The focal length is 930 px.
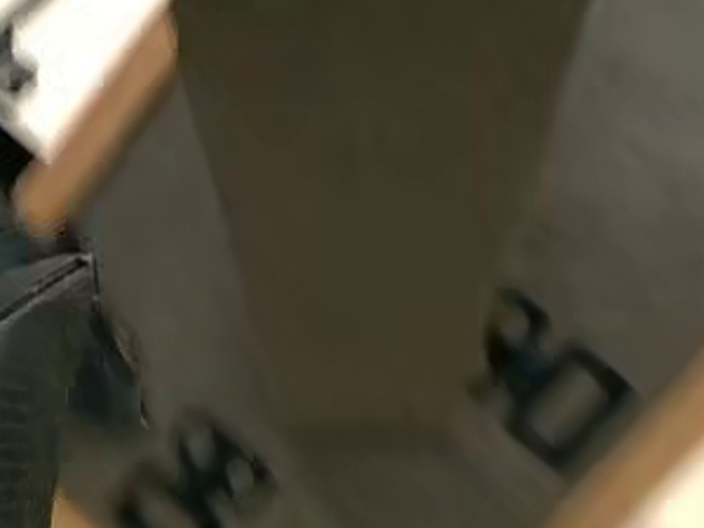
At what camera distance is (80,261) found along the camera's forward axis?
107 millimetres

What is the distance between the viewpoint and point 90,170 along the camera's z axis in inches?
7.00

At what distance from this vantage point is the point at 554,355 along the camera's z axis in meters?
0.175

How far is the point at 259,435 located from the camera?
19.1 cm

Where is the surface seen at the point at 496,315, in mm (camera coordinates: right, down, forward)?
(27, 9, 175)

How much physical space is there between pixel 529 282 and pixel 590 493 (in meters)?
0.043

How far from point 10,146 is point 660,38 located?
132 millimetres

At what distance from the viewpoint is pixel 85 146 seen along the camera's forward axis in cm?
17.7

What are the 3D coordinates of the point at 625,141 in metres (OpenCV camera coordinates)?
(0.048, -0.021, 0.162)

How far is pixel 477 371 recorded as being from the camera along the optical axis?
179 millimetres

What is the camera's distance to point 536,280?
0.563ft

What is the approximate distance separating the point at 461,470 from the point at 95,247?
84mm

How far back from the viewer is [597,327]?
0.172 metres

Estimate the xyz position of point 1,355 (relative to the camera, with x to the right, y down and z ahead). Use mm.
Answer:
(-29, 7, 75)

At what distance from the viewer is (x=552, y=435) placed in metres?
0.179

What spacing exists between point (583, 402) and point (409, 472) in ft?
0.121

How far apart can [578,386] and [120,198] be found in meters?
0.094
